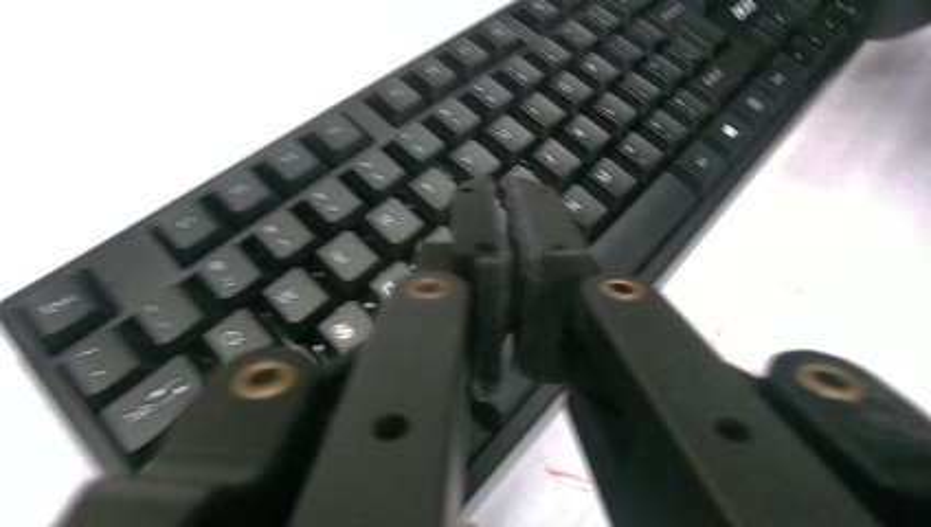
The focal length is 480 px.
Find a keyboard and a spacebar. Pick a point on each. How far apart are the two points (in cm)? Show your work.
Keyboard: at (629, 99), depth: about 19.7 cm
Spacebar: at (631, 238), depth: about 16.2 cm
Difference in the image plane: about 6.1 cm
Depth difference = 19.7 - 16.2 = 3.5 cm
Total distance = sqrt(difference in the image plane^2 + depth difference^2) = sqrt(6.1^2 + 3.5^2) = 7.0 cm
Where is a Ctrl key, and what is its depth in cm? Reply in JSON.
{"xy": [143, 411], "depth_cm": 11.8}
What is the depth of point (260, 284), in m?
0.139
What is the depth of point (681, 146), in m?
0.190
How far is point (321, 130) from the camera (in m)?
0.167
